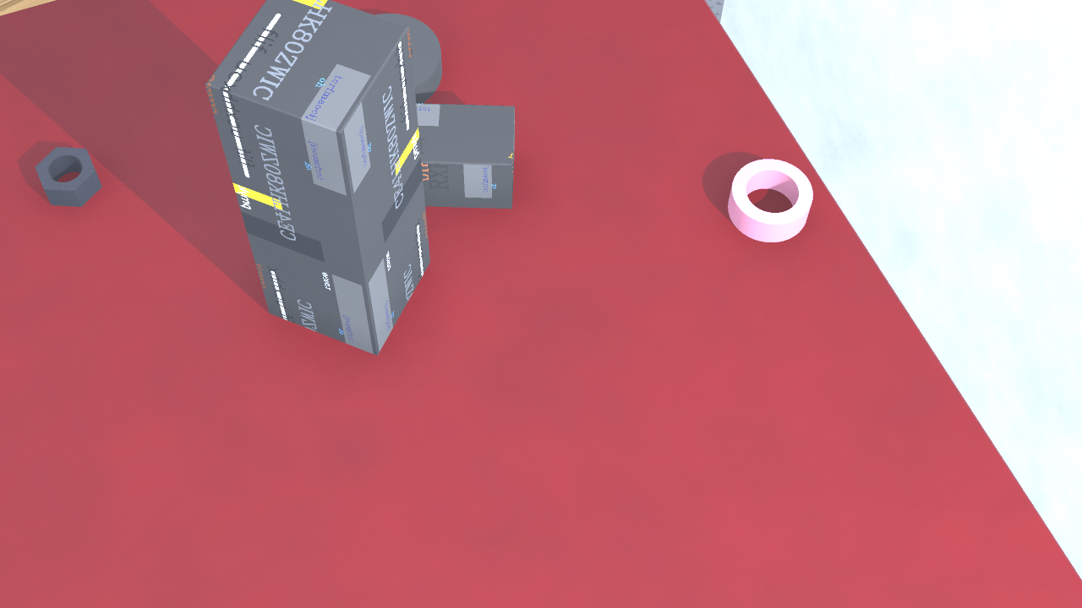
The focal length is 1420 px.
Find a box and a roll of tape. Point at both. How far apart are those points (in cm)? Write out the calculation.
Box: pixel (467, 154), depth ~ 83.9 cm
Roll of tape: pixel (778, 181), depth ~ 87.8 cm
Difference across the image ~ 19.1 cm
Depth difference = 87.8 - 83.9 = 3.9 cm
Straight-line distance = sqrt(difference across the image**2 + depth difference**2) = sqrt(19.1**2 + 3.9**2) = 19.5 cm
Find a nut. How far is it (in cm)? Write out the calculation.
Pixel: (64, 165)
Edges: (56, 147), (80, 206)
Span in the image = sqrt((80 - 56)**2 + (206 - 147)**2) = 64 px
True span ~ 4.1 cm
Depth = focal length * true span / span in the image = 1420 * 4.1 / 64 = 91.0 cm
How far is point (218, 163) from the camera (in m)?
0.889
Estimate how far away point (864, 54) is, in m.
1.070
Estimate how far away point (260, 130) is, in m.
0.669
